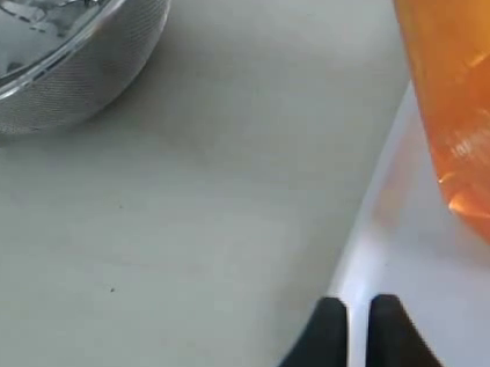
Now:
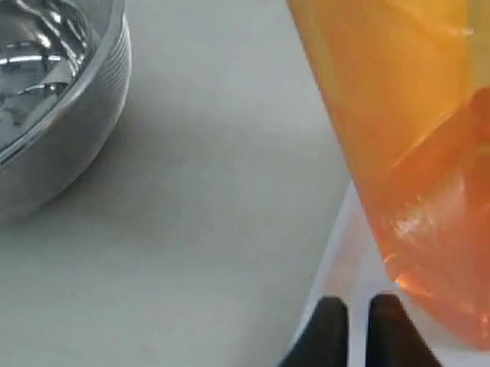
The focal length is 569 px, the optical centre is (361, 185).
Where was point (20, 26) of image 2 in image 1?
out of view
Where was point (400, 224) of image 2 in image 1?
[461, 140]
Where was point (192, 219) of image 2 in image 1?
[238, 138]
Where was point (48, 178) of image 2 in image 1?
[94, 92]
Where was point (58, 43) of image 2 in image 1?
out of view
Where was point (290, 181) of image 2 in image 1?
[338, 100]
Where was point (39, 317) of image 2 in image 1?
[91, 231]
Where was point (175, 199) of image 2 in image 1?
[220, 118]
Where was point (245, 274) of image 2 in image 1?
[291, 195]
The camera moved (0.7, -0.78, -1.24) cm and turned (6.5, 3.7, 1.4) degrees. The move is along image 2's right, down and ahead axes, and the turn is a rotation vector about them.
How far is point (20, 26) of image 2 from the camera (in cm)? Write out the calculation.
Match in image 1: out of view, so can't triangulate
Depth by eye ≈ 35.7 cm
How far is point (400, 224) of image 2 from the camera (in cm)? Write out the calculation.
Match in image 1: (461, 140)
Lens distortion: small
Without the rotation = (461, 140) rotated by (-6.5, -3.7, -1.4) degrees = (423, 203)
Shift in x = 423 - 400 = 23 px
Pixels from centre = 423 - 361 = 62 px
Depth = (focal length · move right - pixels from centre · move ahead) / shift = (569 · 0.7 - 62 · (-1.24)) / 23 = (398.3 - (-76.88)) / 23 = 475.18 / 23 = 20.7 cm
